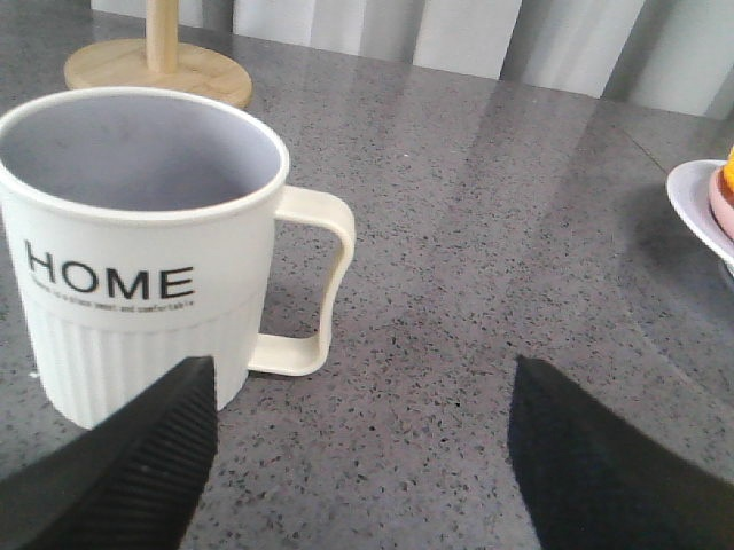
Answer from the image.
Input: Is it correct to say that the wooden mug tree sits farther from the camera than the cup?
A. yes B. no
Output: A
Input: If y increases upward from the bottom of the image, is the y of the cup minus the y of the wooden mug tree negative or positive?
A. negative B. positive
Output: A
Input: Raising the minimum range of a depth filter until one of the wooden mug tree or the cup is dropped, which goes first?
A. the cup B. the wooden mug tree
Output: A
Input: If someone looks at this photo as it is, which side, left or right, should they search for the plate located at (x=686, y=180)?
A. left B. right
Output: B
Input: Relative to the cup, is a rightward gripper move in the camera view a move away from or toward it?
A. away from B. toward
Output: A
